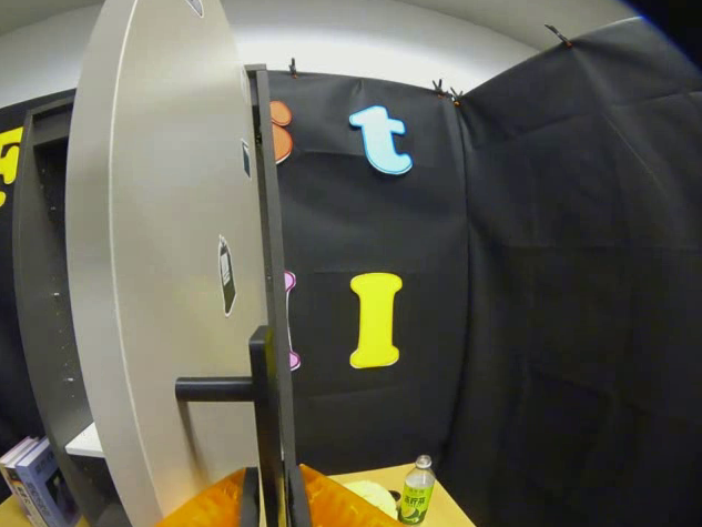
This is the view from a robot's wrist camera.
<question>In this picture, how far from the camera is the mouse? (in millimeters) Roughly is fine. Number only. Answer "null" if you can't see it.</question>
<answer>null</answer>
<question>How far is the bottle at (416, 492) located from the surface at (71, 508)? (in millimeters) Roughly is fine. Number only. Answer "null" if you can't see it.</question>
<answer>739</answer>
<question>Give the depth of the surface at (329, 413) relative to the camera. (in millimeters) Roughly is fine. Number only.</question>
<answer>979</answer>
